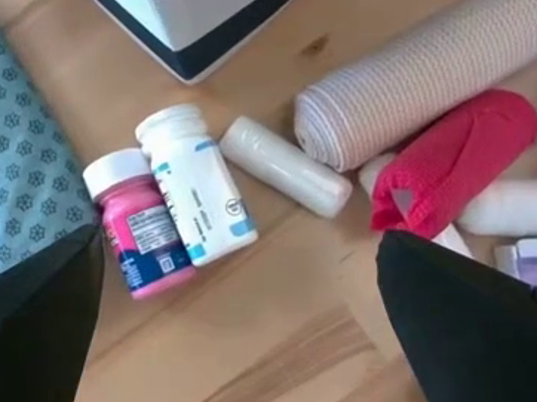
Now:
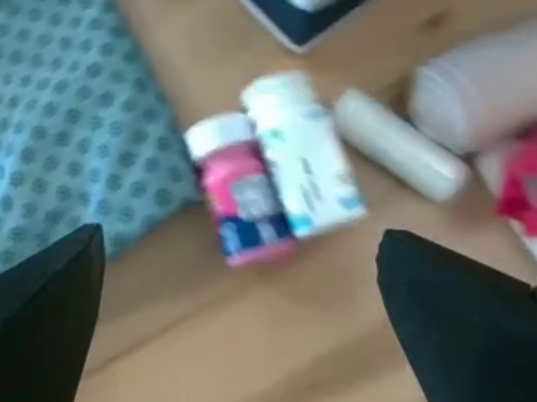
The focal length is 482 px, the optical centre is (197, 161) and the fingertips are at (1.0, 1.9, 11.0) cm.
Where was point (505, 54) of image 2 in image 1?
[370, 76]
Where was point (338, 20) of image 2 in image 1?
[228, 51]
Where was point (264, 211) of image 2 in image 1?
[163, 243]
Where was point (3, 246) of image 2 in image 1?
out of view
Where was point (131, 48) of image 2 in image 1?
[25, 89]
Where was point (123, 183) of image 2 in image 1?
[23, 227]
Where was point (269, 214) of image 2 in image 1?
[167, 246]
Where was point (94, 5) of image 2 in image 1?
out of view
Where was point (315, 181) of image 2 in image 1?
[206, 211]
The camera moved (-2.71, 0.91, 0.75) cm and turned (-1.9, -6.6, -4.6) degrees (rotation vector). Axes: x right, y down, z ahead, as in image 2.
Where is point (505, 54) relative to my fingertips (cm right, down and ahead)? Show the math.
Same point in image 1: (370, 76)
Lens distortion: small
With the camera's turn undone = (370, 76) rotated by (1.9, 6.6, 4.6) degrees = (444, 72)
Parallax in x = 444 - 505 = -61 px
Pixels from centre = 444 - 197 = 247 px
Depth = (focal length * move right - pixels from centre * move ahead) / parallax = (482 * (-2.71) - 247 * 0.75) / (-61) = (-1306.22 - 185.25) / (-61) = -1491.47 / (-61) = 24.5 cm
Right of the camera ≈ 15.8 cm
Down from the camera ≈ -5.6 cm
Offset = (right, down, depth) - fingertips = (15.8, -5.6, 24.5) - (1.0, 1.9, 11.0) = (14.8, -7.5, 13.5) cm
If I closed now, would that point be between the fingertips? no
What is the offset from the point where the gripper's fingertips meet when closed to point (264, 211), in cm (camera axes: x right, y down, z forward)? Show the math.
Same point in image 1: (163, 243)
Lens distortion: small
With the camera's turn undone = (163, 243) rotated by (1.9, 6.6, 4.6) degrees = (213, 226)
Parallax in x = 213 - 264 = -51 px
Pixels from centre = 213 - 197 = 16 px
Depth = (focal length * move right - pixels from centre * move ahead) / parallax = (482 * (-2.71) - 16 * 0.75) / (-51) = (-1306.22 - 12) / (-51) = -1318.22 / (-51) = 25.8 cm
Right of the camera = (x - centre x) * depth / focal length = (264 - 197) * 25.8 / 482 = 3.6 cm
Down from the camera = (y - centre y) * depth / focal length = (211 - 161) * 25.8 / 482 = 2.7 cm
Offset = (right, down, depth) - fingertips = (3.6, 2.7, 25.8) - (1.0, 1.9, 11.0) = (2.6, 0.8, 14.8) cm
If I closed now, would that point be between the fingertips? no
